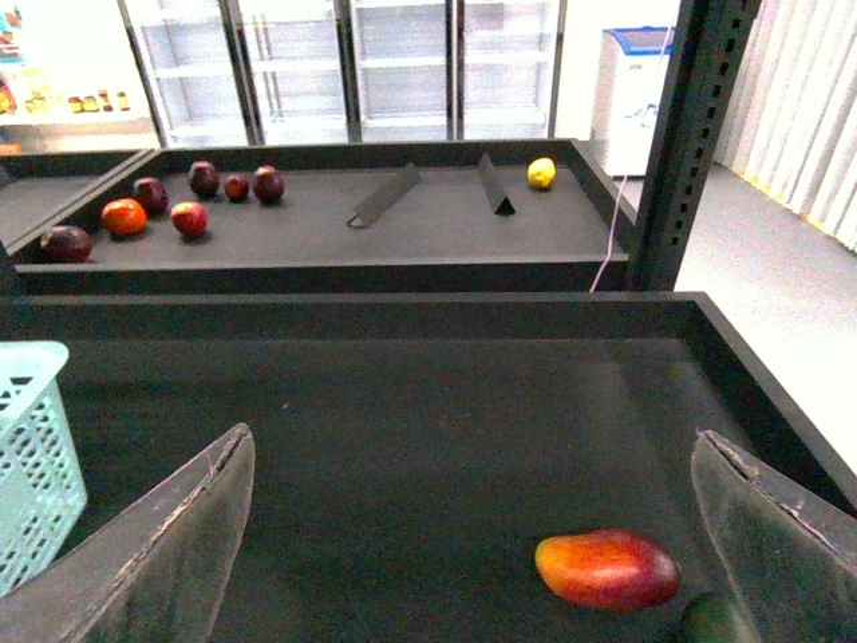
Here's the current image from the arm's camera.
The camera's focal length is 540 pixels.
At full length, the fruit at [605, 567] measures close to 122 millimetres.
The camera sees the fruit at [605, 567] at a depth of 462 millimetres.
